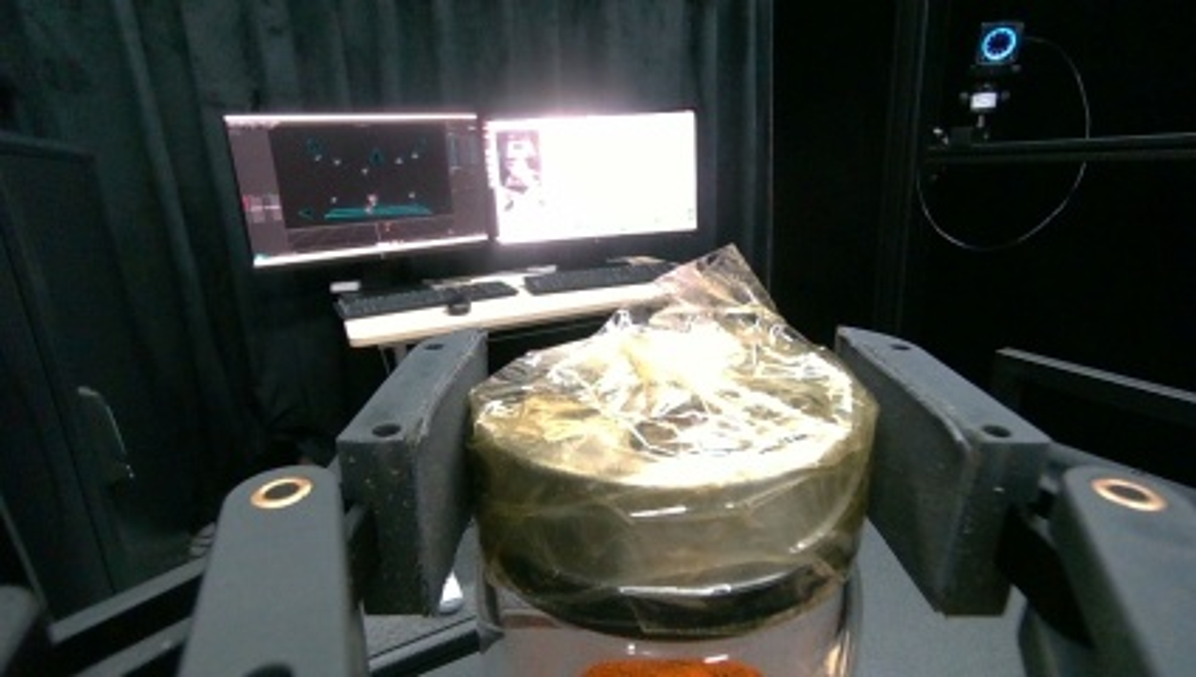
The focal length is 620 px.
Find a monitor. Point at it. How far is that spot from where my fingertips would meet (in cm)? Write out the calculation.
Where the fingertips would meet: pixel (650, 380), depth ≈ 11.4 cm
Monitor: pixel (362, 187), depth ≈ 178.4 cm
Forward = object depth - fingertip depth = 178.4 - 11.4 = 167.0 cm
Right of the fingertips ≈ -69.8 cm
Down from the fingertips ≈ -45.2 cm
Total distance = √(forward² + right² + down²) = √(167.0² + (-69.8)² + (-45.2)²) = 186.6 cm
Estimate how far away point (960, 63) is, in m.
1.191
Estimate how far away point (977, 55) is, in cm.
115.3
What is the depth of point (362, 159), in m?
1.772
